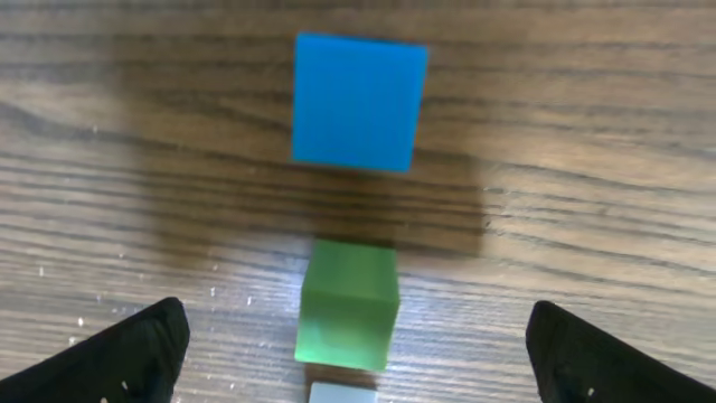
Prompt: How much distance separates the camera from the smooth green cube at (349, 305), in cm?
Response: 9.6

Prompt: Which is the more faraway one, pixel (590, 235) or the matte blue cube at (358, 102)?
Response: pixel (590, 235)

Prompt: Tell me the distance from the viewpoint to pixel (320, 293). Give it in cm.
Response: 9.5

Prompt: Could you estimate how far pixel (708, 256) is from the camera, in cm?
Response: 11.6

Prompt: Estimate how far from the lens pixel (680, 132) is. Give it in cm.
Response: 10.2

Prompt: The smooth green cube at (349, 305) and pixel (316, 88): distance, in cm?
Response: 5.5

